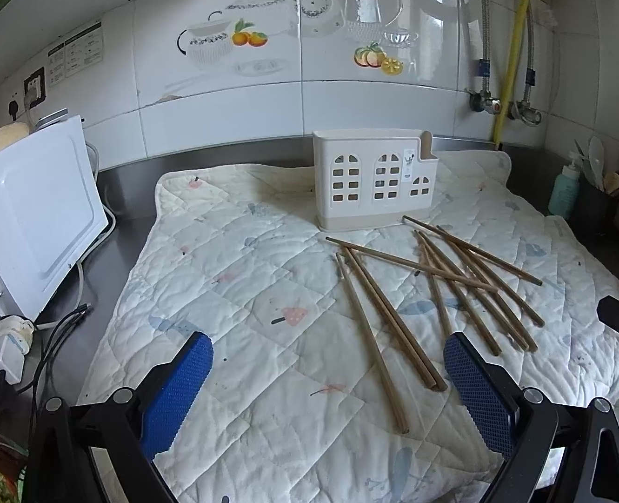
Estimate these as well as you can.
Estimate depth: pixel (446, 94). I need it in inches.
19.4 inches
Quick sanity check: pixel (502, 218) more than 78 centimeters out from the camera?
No
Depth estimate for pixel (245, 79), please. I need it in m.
0.454 meters
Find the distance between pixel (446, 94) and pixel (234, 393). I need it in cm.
63.6 centimeters
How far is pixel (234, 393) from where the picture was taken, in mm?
217 millimeters
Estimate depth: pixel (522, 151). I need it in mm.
542 millimeters
